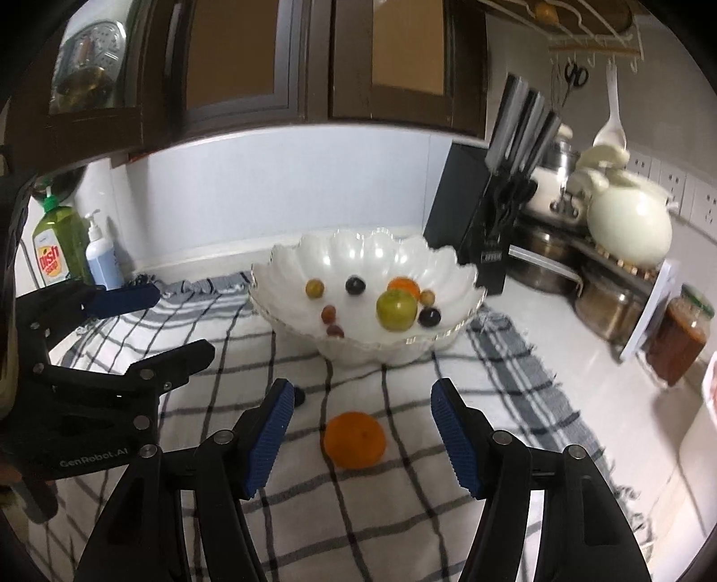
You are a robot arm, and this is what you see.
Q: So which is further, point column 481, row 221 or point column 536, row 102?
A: point column 481, row 221
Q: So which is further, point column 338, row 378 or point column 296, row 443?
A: point column 338, row 378
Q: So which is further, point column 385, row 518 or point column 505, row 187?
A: point column 505, row 187
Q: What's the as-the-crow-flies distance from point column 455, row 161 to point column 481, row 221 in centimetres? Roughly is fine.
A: 10 cm
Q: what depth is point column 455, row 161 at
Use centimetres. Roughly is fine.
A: 35 cm
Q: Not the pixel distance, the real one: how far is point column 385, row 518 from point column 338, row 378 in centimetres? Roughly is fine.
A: 15 cm
